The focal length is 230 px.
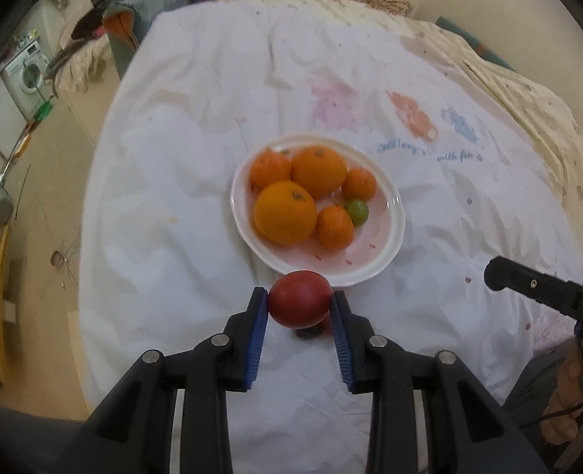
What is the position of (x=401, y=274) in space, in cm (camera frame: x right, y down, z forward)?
(12.6, 4.3, 24.6)

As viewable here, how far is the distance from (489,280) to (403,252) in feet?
0.441

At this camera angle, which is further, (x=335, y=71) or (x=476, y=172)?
(x=335, y=71)

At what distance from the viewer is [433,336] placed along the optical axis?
0.202m

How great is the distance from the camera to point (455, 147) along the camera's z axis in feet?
1.139

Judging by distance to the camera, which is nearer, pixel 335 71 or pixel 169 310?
pixel 169 310

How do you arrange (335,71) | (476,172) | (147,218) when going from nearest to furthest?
(147,218) → (476,172) → (335,71)

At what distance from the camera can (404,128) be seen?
0.335 metres

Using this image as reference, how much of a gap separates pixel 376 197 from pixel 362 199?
3.0 cm

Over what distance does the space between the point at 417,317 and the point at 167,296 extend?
25.4cm

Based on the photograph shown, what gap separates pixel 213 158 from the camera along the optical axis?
26.0cm

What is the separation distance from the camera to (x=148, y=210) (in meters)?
0.210

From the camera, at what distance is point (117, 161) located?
23.5 centimetres

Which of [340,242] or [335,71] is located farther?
[335,71]

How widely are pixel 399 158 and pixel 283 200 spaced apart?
20.9 centimetres

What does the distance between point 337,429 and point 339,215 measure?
0.210 metres

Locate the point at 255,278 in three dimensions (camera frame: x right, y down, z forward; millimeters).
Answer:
(-34, 39, 216)

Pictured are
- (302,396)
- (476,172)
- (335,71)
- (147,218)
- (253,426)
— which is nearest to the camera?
(253,426)

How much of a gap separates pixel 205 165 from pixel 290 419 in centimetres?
27.7

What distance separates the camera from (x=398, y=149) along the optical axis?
12.13 inches

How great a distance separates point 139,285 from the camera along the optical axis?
18.2 centimetres

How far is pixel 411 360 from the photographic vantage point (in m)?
0.068

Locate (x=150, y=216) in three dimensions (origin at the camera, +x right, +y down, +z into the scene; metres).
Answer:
(-0.144, -0.021, 0.208)
